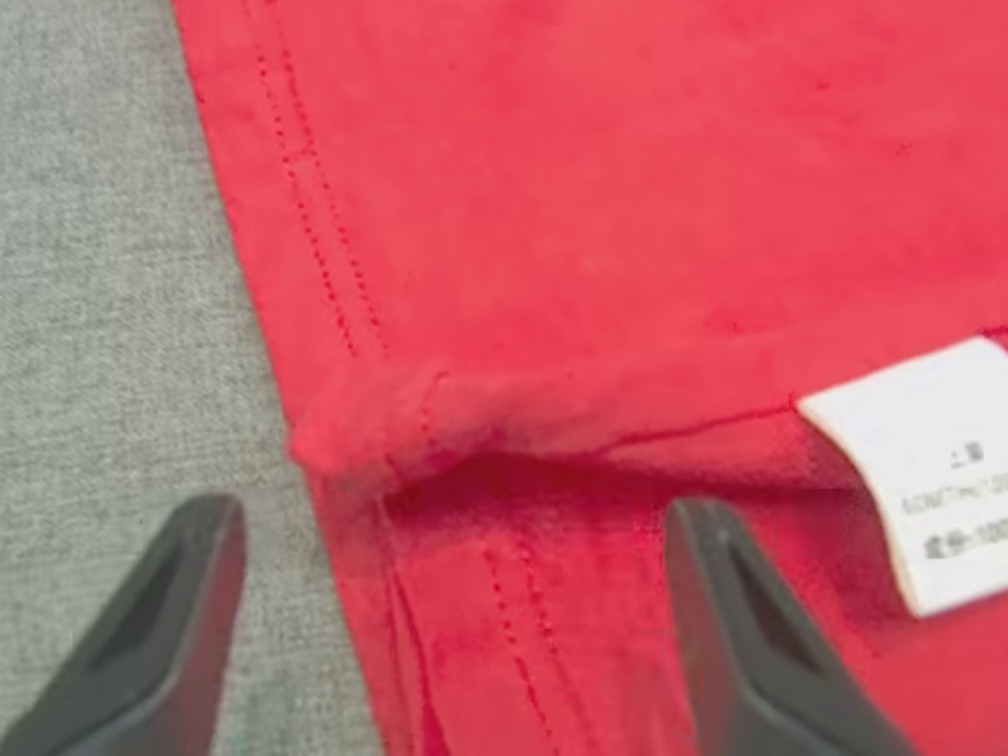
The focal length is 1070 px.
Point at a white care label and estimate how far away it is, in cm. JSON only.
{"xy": [943, 432], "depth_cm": 12.0}
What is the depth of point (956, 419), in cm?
12.1
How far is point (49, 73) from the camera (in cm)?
19.2
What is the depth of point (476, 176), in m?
0.17
